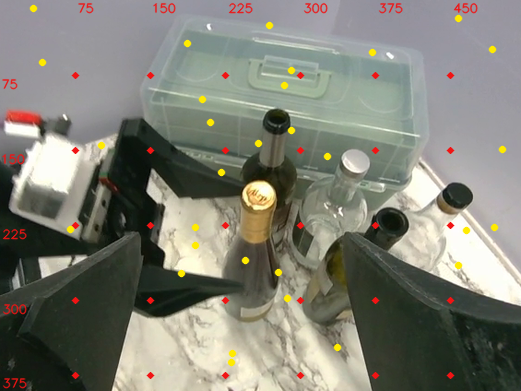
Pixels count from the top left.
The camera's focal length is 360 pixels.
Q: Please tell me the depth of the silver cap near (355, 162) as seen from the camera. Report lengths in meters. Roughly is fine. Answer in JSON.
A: {"estimate_m": 0.41}
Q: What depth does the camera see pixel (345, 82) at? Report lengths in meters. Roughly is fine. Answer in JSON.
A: {"estimate_m": 0.52}
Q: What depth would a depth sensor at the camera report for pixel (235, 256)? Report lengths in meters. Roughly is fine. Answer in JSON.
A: {"estimate_m": 0.37}
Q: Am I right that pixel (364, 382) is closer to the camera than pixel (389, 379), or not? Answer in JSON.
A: {"estimate": false}
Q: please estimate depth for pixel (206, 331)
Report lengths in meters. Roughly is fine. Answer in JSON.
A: {"estimate_m": 0.54}
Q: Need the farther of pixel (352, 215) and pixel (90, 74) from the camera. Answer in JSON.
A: {"estimate": "pixel (90, 74)"}
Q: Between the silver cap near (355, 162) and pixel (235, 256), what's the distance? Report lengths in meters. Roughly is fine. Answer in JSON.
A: {"estimate_m": 0.17}
